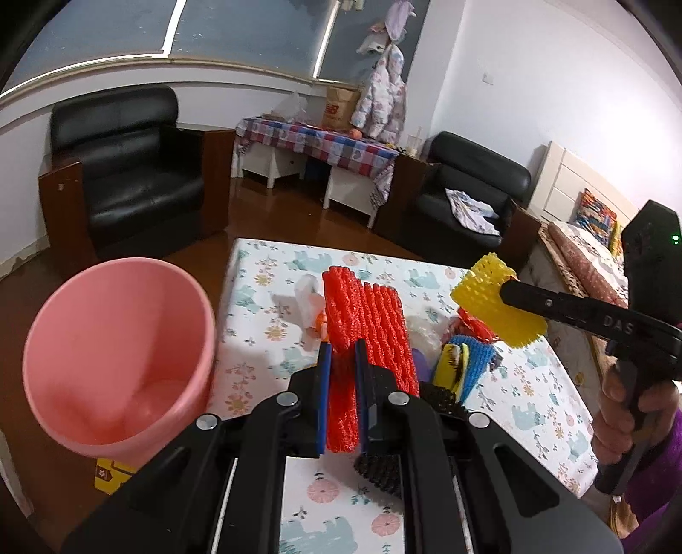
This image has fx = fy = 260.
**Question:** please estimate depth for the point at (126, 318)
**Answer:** approx. 24.5 cm

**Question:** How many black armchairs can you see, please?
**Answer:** There are two black armchairs.

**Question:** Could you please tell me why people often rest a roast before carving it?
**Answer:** Resting helps the meat keep more of its juices when it is cut.

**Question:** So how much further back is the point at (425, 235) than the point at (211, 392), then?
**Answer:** approx. 124.3 cm

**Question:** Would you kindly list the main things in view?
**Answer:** Grippers, textured cloths, pink tub, tables, armchairs, hanging jacket, bed

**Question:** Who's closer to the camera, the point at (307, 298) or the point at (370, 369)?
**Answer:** the point at (370, 369)

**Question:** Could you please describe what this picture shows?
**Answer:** A gripper holds a folded red textured cloth above a table with a floral and animal print cover, in a room with a pink tub, dark armchairs and another hand-held gripper holding something yellow.

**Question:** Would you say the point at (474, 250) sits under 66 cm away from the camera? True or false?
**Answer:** false

